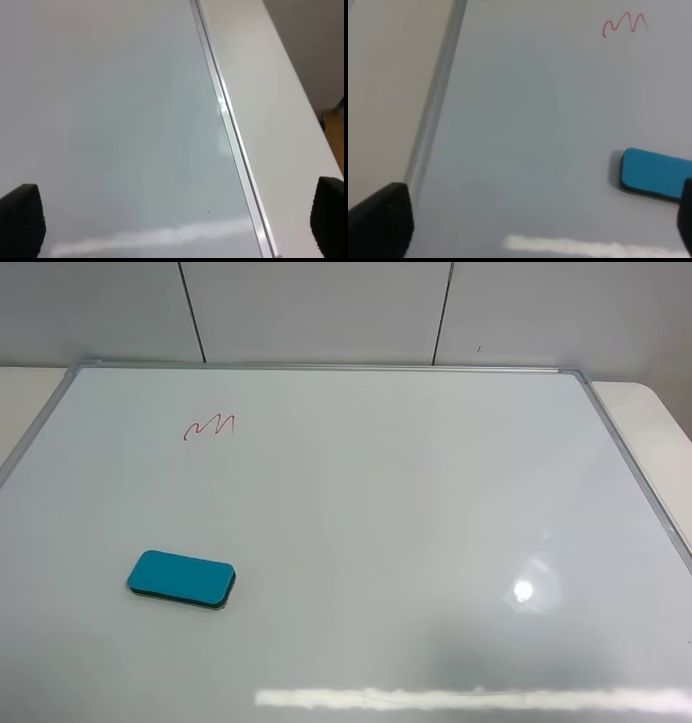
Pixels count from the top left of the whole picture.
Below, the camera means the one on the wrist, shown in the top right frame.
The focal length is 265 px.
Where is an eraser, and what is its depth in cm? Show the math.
Location: (657, 175)
Endpoints: (650, 196), (660, 153)
Span in pixels = sqrt((660 - 650)**2 + (196 - 153)**2) = 44 px
Actual span ~ 5.9 cm
Depth = focal length * actual span / span in pixels = 265 * 5.9 / 44 = 35.5 cm
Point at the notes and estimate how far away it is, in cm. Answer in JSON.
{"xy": [624, 24], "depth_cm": 46.3}
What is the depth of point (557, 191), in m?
0.354
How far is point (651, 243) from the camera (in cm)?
32.2
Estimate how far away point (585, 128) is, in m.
0.390
